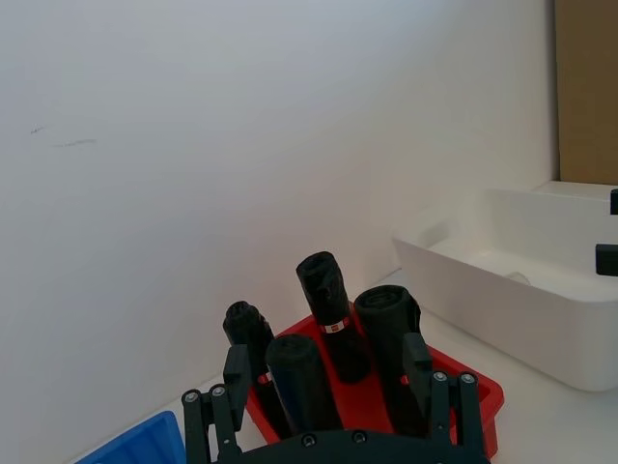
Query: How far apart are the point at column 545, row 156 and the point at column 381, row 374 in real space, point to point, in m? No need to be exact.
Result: 0.73 m
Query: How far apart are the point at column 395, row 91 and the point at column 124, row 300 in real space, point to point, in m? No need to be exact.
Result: 0.49 m
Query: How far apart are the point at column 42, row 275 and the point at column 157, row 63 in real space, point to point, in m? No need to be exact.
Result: 0.26 m
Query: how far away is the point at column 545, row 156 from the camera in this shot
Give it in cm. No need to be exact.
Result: 82 cm
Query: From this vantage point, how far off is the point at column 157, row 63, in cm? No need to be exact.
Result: 43 cm
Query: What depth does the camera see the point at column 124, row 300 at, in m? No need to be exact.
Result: 0.45 m
